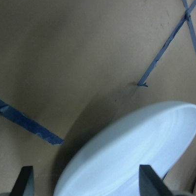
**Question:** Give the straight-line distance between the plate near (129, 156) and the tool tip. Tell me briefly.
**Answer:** Distance from the fingertips to the plate near (129, 156): 161 mm.

